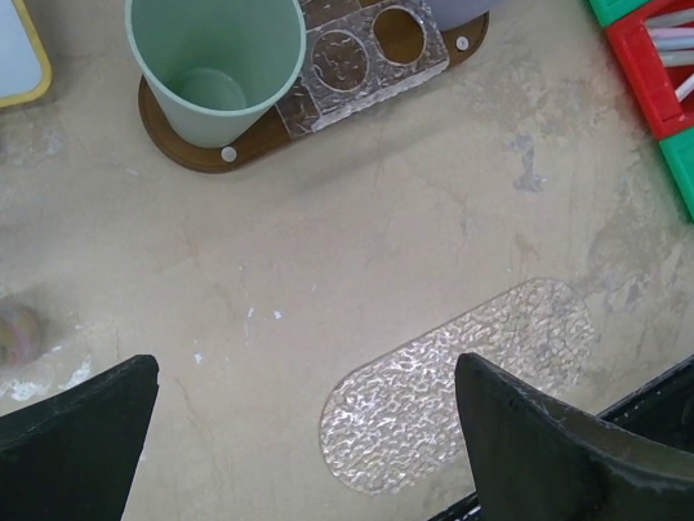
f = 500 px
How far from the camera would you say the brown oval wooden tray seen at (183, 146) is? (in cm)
36.4
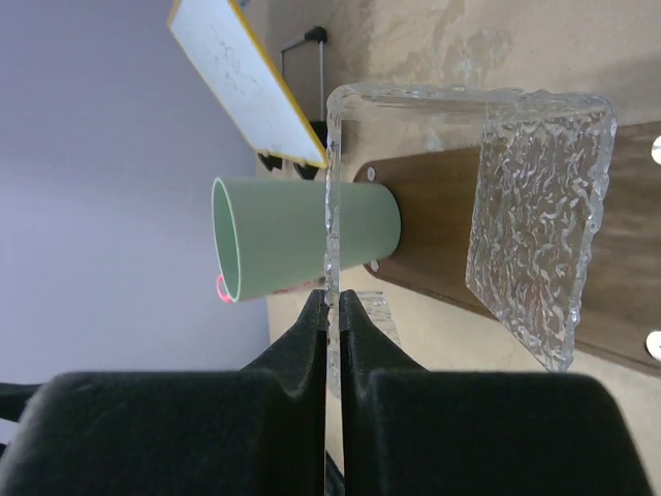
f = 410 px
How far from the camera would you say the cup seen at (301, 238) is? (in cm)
27.8
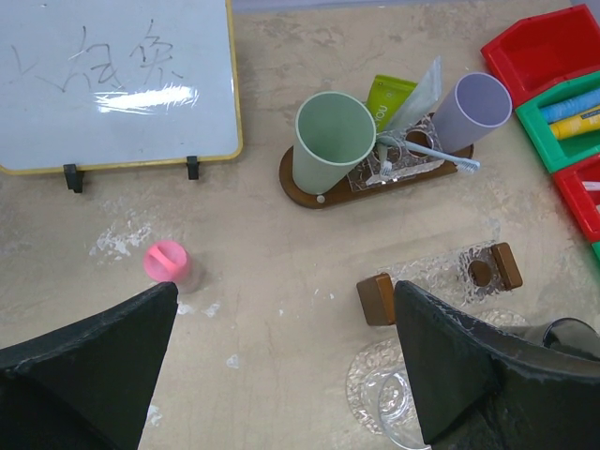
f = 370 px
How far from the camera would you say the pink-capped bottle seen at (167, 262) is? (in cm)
34.2
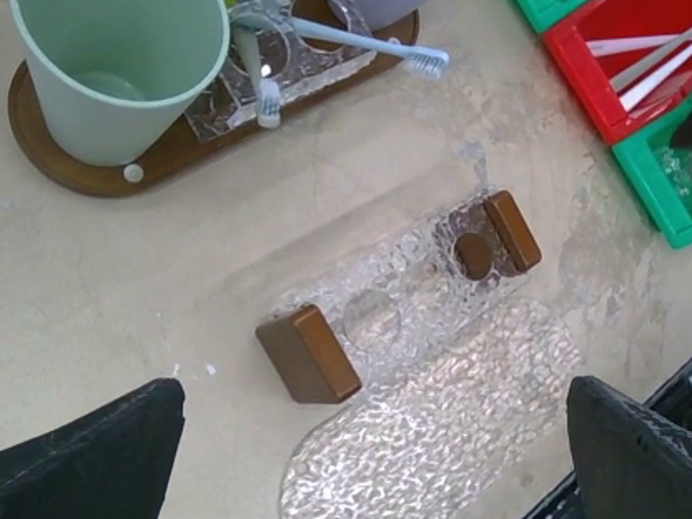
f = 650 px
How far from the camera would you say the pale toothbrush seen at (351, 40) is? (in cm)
38.1
